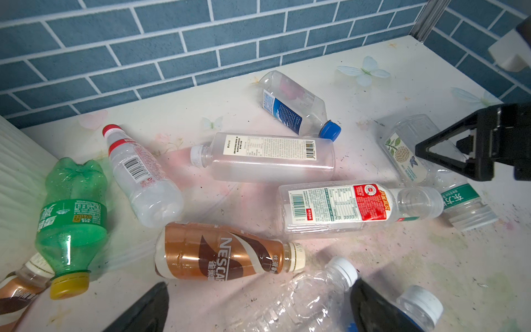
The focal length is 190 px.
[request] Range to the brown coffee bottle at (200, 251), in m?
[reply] 0.193 m
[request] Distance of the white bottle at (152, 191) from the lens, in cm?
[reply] 22.8 cm
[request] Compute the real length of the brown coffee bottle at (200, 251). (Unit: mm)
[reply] 162 mm
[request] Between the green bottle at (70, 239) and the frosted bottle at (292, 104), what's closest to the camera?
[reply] The green bottle
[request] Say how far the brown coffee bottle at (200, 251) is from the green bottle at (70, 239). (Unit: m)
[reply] 0.150 m
